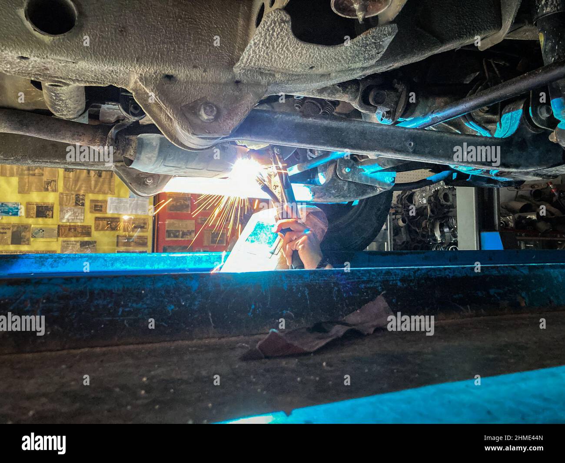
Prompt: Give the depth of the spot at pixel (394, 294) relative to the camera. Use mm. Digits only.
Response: 793

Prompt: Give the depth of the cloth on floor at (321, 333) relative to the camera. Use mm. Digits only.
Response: 732

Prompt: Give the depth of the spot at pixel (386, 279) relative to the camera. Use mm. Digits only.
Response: 796

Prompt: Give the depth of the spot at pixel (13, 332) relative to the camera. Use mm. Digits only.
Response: 652

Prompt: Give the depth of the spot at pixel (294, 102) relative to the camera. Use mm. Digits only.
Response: 888

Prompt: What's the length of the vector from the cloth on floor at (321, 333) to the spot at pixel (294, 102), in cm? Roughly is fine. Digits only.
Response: 43

